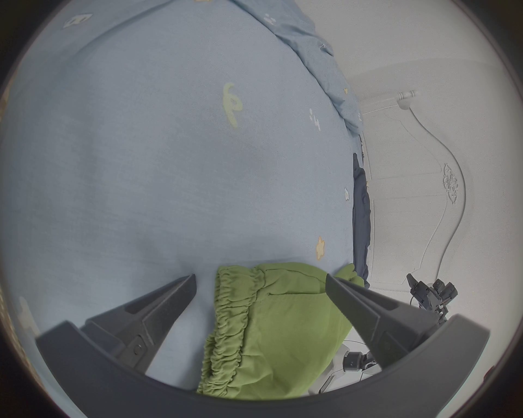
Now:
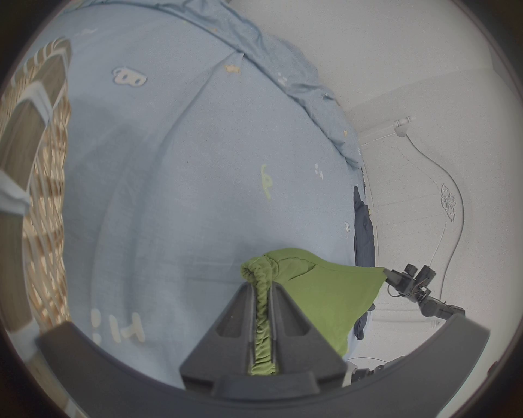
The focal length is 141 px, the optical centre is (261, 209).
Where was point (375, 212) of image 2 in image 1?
[373, 185]
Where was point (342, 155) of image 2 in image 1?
[341, 116]
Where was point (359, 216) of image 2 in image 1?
[358, 185]
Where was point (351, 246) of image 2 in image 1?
[349, 218]
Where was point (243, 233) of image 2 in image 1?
[176, 173]
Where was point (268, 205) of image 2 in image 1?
[231, 135]
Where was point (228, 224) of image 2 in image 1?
[148, 154]
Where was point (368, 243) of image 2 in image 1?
[365, 218]
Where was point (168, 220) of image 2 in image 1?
[55, 152]
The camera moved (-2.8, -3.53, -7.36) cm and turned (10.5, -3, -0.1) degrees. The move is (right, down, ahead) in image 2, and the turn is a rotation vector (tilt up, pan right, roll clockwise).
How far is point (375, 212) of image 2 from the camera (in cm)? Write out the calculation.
Match in image 1: (373, 185)
Lens distortion: too large to triangulate
Depth by eye ≈ 79.6 cm
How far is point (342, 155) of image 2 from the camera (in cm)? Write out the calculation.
Match in image 1: (341, 116)
Lens distortion: too large to triangulate
Depth by eye ≈ 58.6 cm
